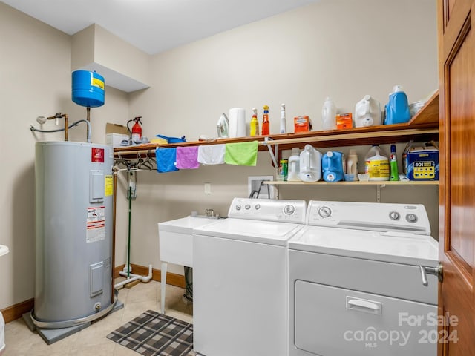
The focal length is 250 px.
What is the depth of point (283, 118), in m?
2.14
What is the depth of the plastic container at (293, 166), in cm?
201.4
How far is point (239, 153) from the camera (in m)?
2.06
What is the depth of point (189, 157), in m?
2.32
